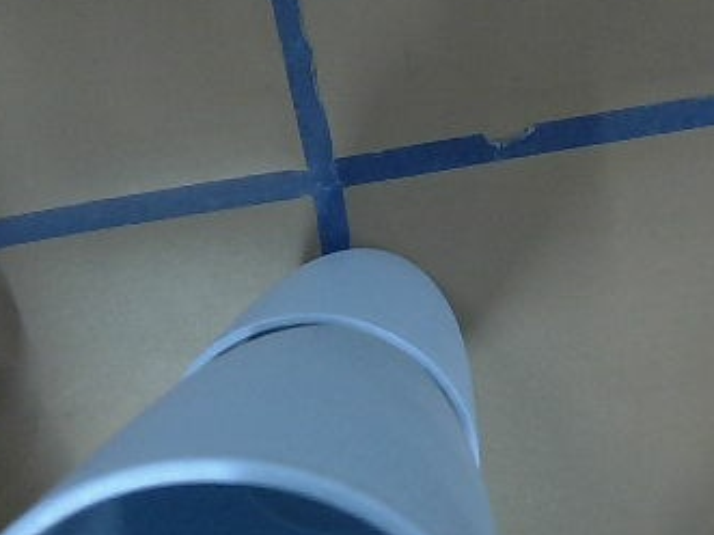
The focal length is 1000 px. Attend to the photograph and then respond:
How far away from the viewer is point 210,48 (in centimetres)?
32.5

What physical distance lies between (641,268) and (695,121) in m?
0.050

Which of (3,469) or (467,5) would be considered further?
(3,469)

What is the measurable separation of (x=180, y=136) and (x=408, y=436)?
0.645 feet

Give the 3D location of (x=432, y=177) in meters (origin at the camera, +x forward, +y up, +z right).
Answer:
(0.326, 0.029, 0.025)

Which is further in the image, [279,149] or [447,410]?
[279,149]

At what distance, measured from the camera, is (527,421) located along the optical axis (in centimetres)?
34.5

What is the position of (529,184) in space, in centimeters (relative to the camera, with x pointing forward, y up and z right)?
(32.2, 2.7, 5.6)

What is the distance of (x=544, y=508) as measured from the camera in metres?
0.354

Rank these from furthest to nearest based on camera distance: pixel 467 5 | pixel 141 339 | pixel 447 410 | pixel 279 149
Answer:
pixel 141 339 > pixel 279 149 > pixel 467 5 > pixel 447 410

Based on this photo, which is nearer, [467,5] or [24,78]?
[467,5]

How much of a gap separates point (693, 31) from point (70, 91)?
0.654 ft

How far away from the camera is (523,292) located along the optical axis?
0.332 metres

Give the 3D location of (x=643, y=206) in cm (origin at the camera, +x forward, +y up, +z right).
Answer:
(31.8, 2.0, 9.2)

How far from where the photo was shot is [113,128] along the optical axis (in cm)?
33.7

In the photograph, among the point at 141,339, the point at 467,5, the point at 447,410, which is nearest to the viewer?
the point at 447,410

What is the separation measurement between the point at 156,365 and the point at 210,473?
9.24 inches

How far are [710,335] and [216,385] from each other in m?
0.211

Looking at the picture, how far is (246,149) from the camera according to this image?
0.332 metres

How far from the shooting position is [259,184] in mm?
335

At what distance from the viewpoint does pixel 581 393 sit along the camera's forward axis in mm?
340

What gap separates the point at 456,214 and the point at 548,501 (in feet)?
0.360

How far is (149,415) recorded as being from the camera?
163 millimetres
